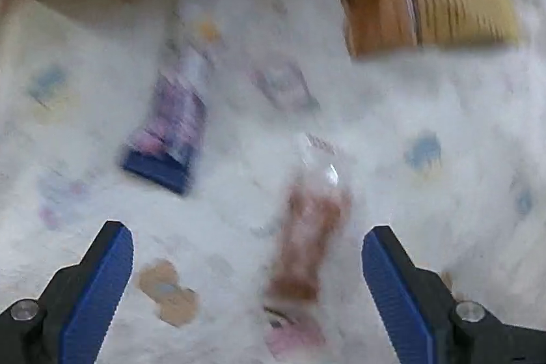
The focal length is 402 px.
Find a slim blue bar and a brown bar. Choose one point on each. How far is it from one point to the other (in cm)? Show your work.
Slim blue bar: at (171, 126), depth ≈ 15.8 cm
Brown bar: at (308, 230), depth ≈ 15.1 cm
Gap in the image plane ≈ 6.7 cm
Depth gap = 15.8 - 15.1 = 0.7 cm
Total distance = √(gap in the image plane² + depth gap²) = √(6.7² + 0.7²) = 6.7 cm
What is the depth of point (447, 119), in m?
0.163
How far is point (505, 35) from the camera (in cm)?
16.1
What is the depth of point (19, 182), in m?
0.150
